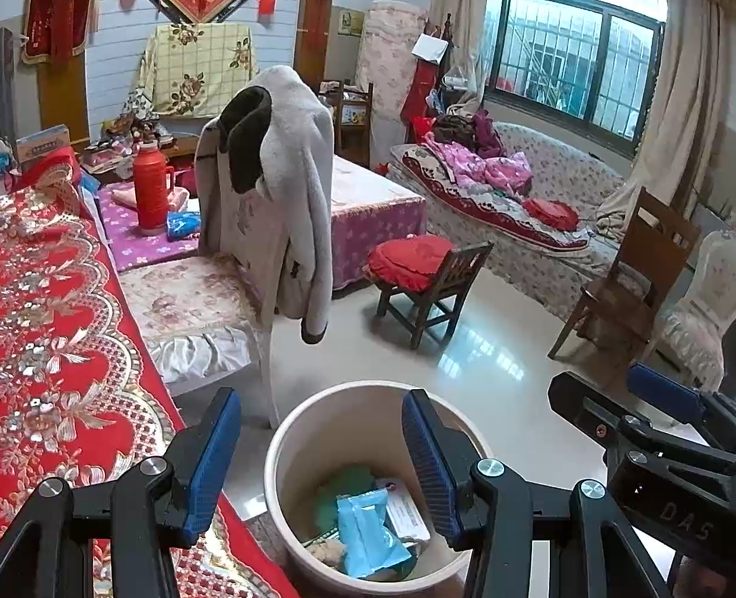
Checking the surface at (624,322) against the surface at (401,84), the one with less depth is the surface at (624,322).
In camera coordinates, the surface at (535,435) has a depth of 4 feet.
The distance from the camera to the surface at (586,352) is 6 feet.
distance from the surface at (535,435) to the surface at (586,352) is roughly 3 feet
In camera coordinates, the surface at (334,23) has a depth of 9 feet.
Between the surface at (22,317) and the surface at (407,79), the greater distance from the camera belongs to the surface at (407,79).
